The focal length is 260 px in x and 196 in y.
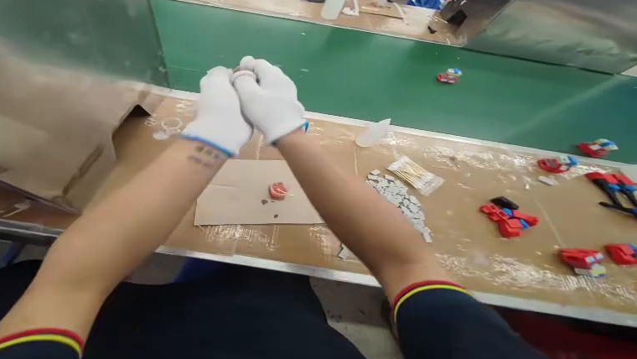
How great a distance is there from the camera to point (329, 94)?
46.30 inches

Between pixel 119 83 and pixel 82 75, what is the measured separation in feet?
0.280

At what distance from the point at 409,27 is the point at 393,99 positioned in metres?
0.375

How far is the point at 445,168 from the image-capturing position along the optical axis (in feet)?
2.096

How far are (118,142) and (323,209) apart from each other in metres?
0.412

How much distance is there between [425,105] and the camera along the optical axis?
1.287 m

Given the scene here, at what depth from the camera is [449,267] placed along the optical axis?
0.524 meters

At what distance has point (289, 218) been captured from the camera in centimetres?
46.3

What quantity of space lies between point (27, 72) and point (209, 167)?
0.217 meters

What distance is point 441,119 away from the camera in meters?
1.427

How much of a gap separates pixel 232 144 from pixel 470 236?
500 millimetres

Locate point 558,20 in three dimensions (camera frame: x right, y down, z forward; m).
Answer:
(0.866, -0.783, 1.073)

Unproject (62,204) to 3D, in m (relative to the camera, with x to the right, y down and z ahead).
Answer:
(-0.337, 0.050, 0.294)

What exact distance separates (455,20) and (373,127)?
1081 mm

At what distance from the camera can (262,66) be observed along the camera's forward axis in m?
0.281

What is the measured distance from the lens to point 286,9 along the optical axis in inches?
33.90

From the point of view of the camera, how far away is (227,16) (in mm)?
810

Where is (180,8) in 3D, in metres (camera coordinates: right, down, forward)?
(-0.481, -0.814, 0.739)
